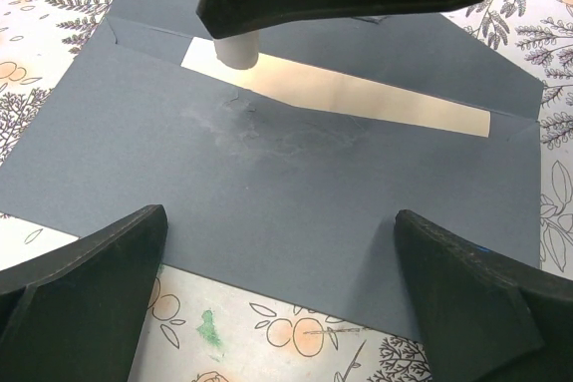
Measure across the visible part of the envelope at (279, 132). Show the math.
Real size ≈ 21.9 cm
Endpoints: (69, 68), (538, 212)
Apparent size = √((538 − 69)² + (212 − 68)²) = 491 px
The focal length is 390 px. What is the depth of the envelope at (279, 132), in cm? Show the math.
Distance = focal length × real size ÷ apparent size = 390 × 21.9 ÷ 491 = 17.4 cm
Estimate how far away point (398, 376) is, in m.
0.131
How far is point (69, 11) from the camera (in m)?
0.204
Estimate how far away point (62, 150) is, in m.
0.166
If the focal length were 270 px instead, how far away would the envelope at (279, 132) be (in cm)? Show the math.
Distance = focal length × real size ÷ apparent size = 270 × 21.9 ÷ 491 = 12.0 cm
